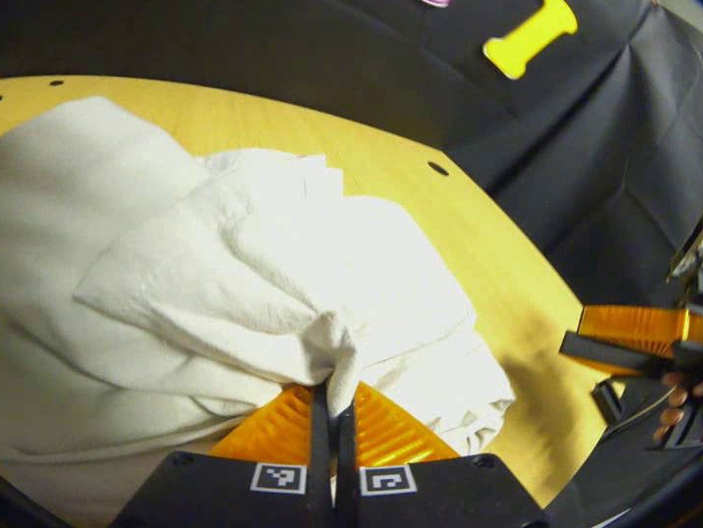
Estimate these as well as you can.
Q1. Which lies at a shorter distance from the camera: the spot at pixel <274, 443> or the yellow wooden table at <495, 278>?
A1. The spot at pixel <274, 443>

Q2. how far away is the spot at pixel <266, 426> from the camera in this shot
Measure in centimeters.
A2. 8.9 centimeters

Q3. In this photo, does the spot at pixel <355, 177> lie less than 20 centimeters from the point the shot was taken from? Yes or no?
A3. No

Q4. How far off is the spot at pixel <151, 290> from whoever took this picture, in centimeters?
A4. 9.3 centimeters

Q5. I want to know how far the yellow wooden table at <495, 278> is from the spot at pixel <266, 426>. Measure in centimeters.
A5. 34.2 centimeters

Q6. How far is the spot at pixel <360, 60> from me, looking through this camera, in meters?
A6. 0.385 meters

